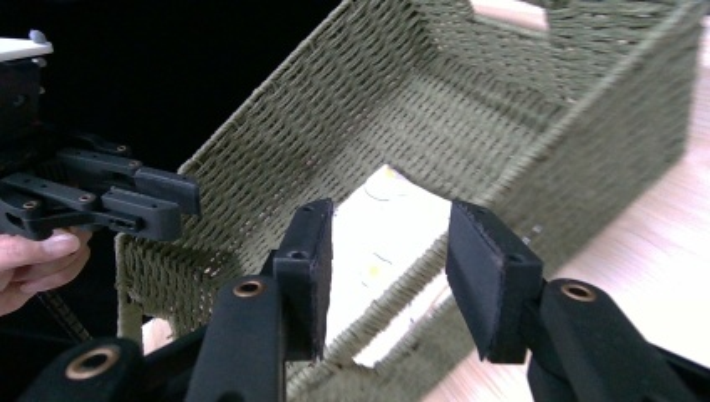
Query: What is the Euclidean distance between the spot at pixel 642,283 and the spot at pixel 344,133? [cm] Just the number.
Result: 29.7
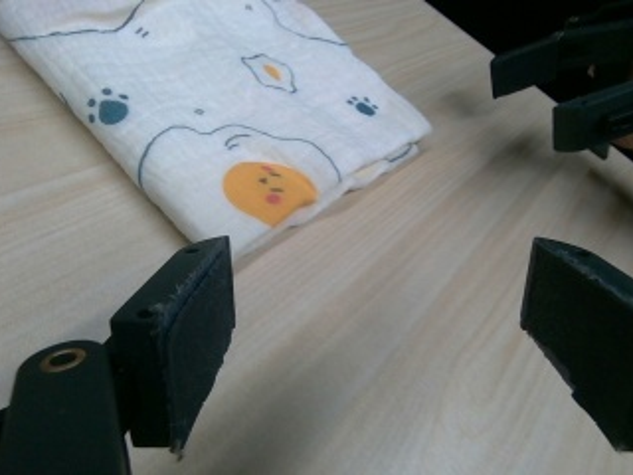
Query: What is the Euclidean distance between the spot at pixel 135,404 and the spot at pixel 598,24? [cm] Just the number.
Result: 28.9
